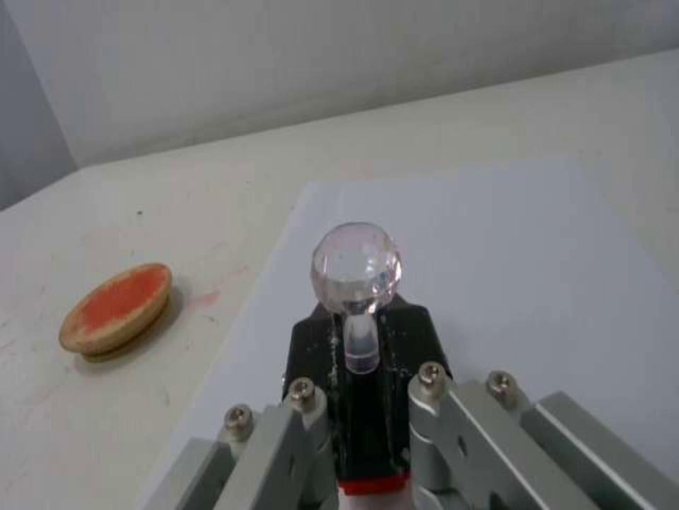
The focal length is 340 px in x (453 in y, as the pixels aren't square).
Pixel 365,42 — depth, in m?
0.452
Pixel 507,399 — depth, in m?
0.080
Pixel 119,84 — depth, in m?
0.557
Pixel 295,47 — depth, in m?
0.470
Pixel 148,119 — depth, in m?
0.570
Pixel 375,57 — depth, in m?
0.456
